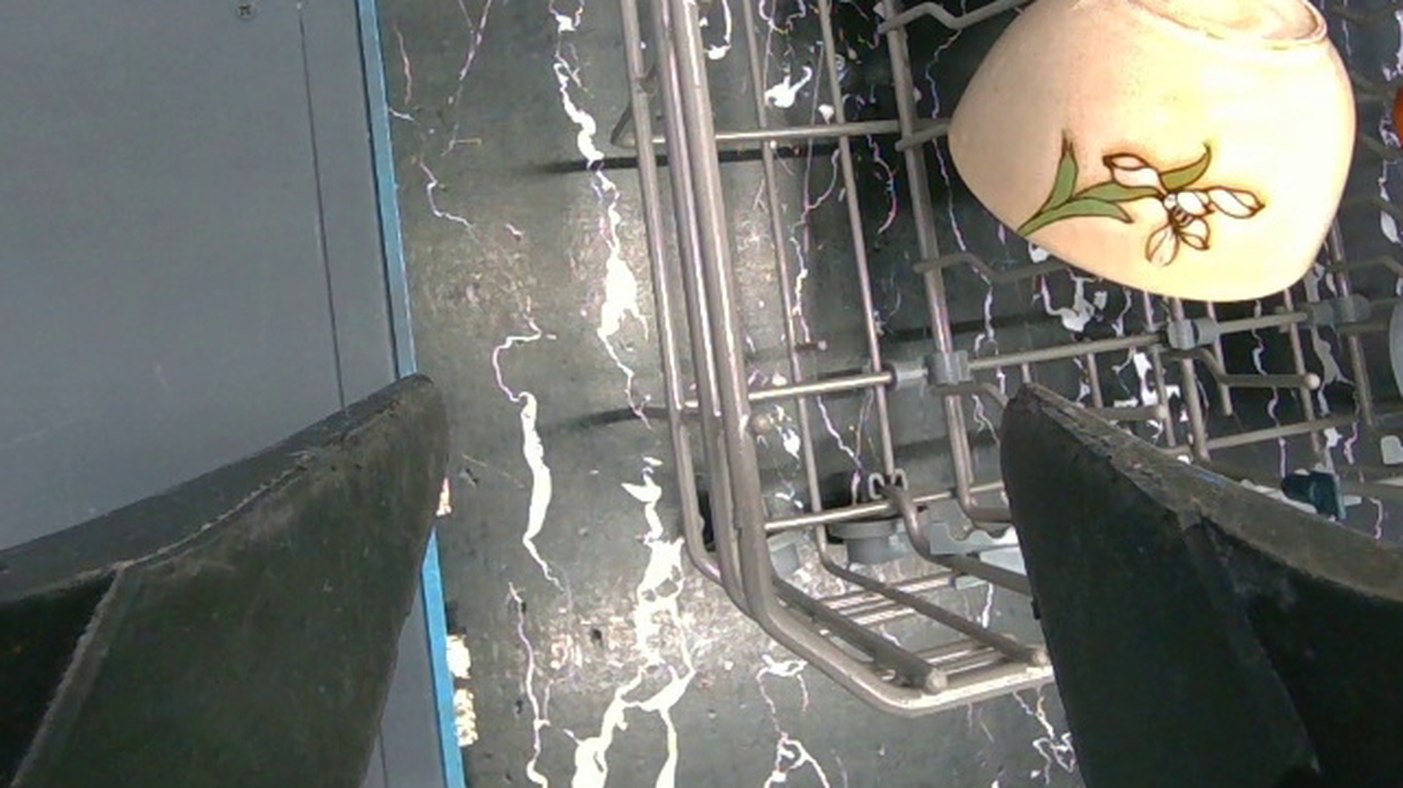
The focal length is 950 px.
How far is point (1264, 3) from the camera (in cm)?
26.6
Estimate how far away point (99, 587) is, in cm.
7.0
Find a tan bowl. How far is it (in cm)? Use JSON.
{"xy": [1156, 108], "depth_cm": 24.2}
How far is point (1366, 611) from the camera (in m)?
0.064
